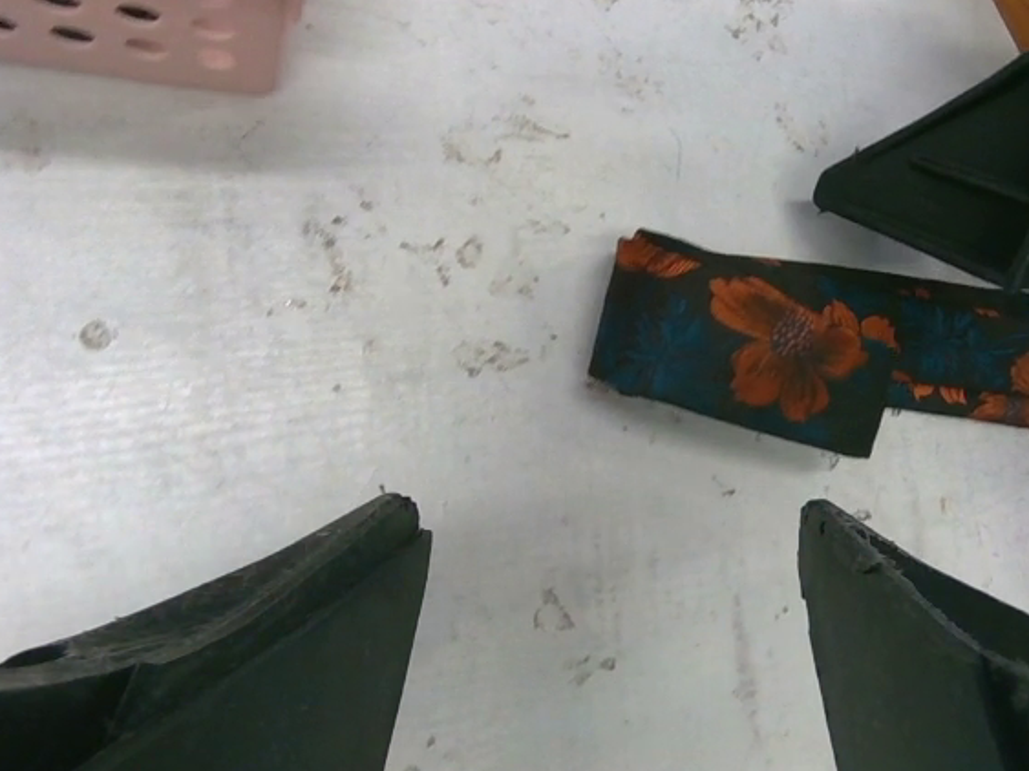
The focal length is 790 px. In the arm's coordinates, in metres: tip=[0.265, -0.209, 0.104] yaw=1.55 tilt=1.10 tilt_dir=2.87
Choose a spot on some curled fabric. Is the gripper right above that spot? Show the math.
Curled fabric: at (785, 348)
Going straight down, the gripper lands at: (476, 522)
Offset right in the picture ≈ 0.076 m
Offset up in the picture ≈ 0.051 m
Picture right, in the arm's axes = (cos(yaw), sin(yaw)) = (cos(1.55), sin(1.55)) = (0.021, 1.000)
Picture up, in the arm's axes = (-sin(yaw), cos(yaw)) = (-1.000, 0.021)
Move = offset right · picture right + offset up · picture up = 0.076 · (0.021, 1.000) + 0.051 · (-1.000, 0.021) = (-0.049, 0.077) m
Target = tip + move = (0.265, -0.209) + (-0.049, 0.077) = (0.216, -0.132) m
Distance to move = √((-0.049)² + 0.077²) = 0.091 m
Lined up (within 0.02 m)? 0.091 ≥ 0.02, so no
